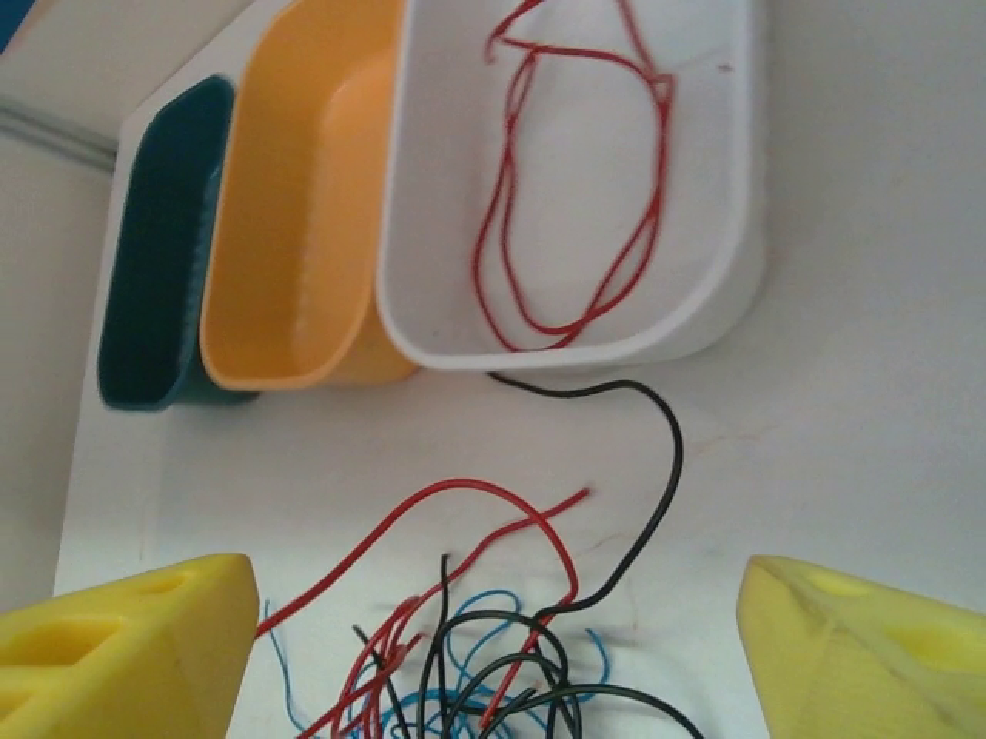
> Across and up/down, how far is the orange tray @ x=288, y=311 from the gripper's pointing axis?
Left 14.3 centimeters, then down 8.0 centimeters
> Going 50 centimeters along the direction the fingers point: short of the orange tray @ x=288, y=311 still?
No
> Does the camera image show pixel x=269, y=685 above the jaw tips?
No
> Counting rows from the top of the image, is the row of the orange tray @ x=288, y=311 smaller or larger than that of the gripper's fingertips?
Smaller
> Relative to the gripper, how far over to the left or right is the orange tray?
Left 14.3 centimeters
